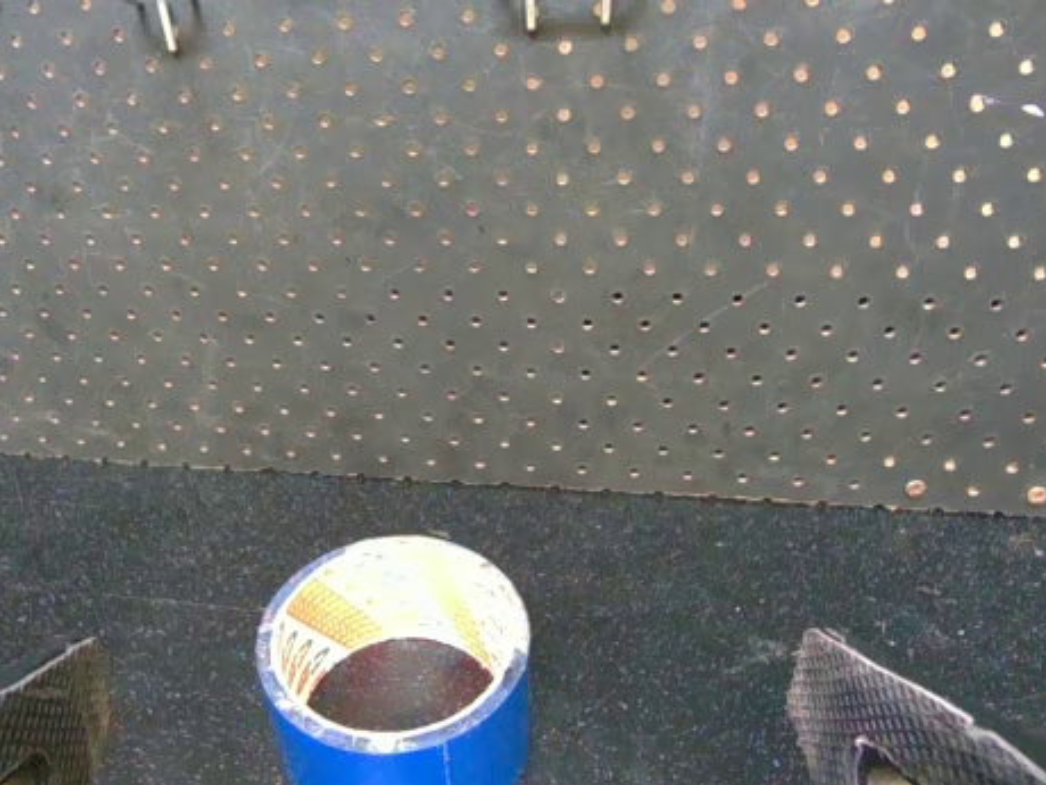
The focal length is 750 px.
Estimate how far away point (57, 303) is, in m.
0.391
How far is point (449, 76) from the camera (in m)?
0.304
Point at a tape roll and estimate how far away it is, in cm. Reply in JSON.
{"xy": [396, 622], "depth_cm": 30.1}
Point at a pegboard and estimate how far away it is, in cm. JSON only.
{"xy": [735, 249], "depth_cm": 31.2}
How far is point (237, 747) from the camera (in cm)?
26.5
